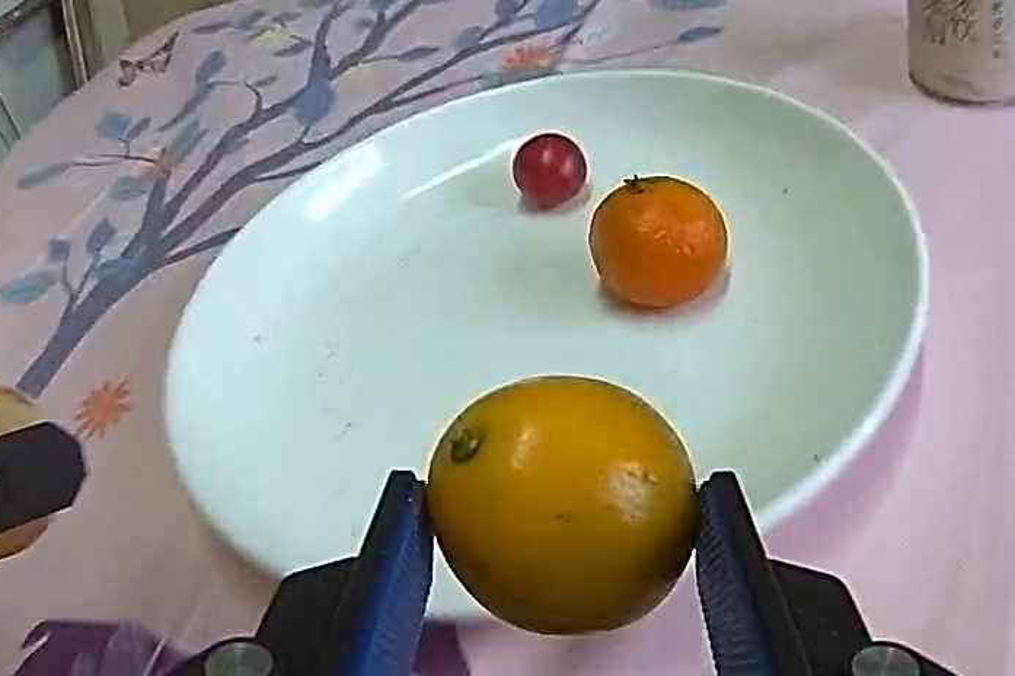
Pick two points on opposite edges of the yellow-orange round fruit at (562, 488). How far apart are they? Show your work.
Real span ≈ 3.7 cm
Opposite edges: (562, 376), (562, 635)
Span in the image = 635 − 376 = 259 px
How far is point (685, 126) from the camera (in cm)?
36.7
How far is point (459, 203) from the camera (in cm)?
37.7
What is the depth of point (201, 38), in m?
0.64
